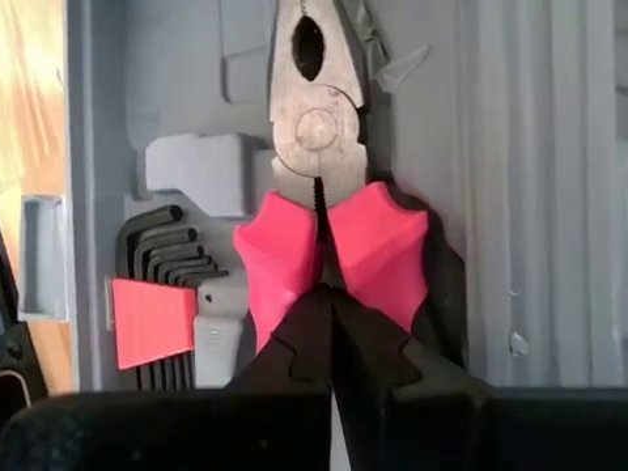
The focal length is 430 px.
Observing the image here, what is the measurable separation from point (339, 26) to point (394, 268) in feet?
0.201

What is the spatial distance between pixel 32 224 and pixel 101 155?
3.8 cm

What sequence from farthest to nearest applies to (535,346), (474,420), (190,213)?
(190,213)
(535,346)
(474,420)

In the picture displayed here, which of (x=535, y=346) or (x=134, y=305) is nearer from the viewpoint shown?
(x=535, y=346)

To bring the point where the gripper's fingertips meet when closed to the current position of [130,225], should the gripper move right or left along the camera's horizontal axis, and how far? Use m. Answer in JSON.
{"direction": "left", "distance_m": 0.068}

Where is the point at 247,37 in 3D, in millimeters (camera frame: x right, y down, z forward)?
(-20, -60, 127)

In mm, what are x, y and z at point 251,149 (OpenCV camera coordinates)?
(-19, -25, 125)

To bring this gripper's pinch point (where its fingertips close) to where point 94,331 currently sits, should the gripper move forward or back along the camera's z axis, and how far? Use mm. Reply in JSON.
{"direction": "forward", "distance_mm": 29}

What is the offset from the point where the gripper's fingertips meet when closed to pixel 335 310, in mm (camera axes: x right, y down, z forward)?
(0, -3, -21)

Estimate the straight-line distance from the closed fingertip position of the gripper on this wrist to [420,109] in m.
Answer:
0.057

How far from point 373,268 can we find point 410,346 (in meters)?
0.029

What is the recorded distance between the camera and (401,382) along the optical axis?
0.203ft

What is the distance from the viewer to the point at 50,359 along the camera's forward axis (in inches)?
5.78

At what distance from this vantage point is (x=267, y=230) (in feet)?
0.351

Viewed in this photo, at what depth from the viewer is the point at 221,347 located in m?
0.121

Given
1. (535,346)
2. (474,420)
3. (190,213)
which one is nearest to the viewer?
(474,420)

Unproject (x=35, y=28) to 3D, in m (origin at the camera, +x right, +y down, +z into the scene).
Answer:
(-0.098, -0.073, 0.142)

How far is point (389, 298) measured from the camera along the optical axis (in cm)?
10.0

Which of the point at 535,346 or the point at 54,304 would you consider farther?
the point at 54,304

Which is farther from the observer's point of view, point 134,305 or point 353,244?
point 134,305

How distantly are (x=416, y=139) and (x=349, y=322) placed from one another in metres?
0.055

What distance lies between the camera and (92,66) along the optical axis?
0.446 ft

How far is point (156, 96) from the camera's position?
141 mm

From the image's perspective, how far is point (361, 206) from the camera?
10.4 centimetres

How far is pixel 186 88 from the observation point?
0.448ft

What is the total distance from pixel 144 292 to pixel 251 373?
0.279 ft

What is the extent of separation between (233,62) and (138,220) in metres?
0.061
